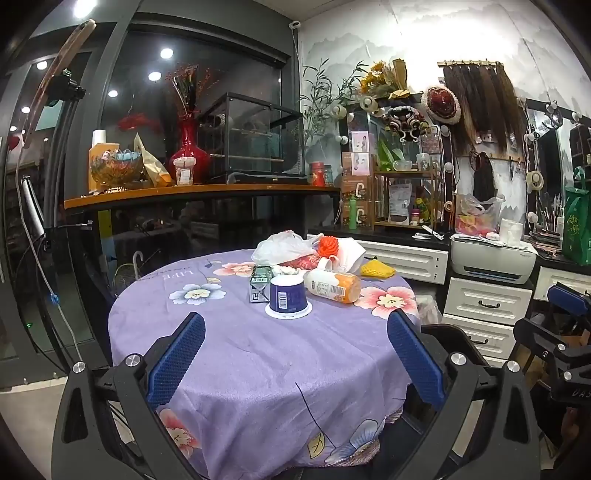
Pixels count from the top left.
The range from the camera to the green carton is 454 millimetres.
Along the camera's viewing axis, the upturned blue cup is 402 millimetres out.
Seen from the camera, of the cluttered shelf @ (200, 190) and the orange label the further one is the cluttered shelf.
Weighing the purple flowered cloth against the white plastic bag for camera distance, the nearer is the purple flowered cloth.
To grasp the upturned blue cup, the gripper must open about 65 millimetres.
